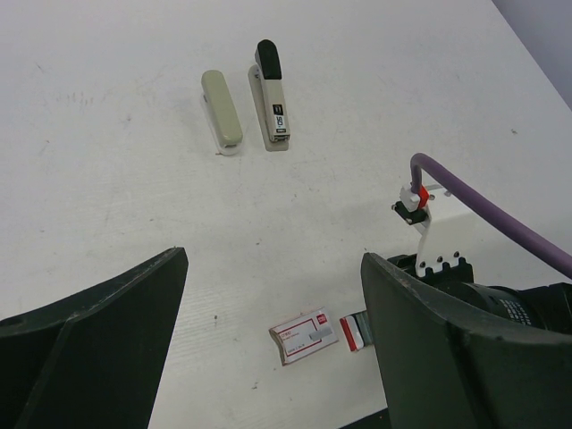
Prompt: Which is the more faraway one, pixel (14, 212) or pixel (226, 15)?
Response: The farther one is pixel (226, 15).

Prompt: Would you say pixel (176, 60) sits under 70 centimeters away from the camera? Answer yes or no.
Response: yes

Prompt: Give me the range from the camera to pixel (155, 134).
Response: Estimated at 44.8 centimeters.

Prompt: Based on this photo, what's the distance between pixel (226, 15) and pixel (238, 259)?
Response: Approximately 41.2 centimeters.

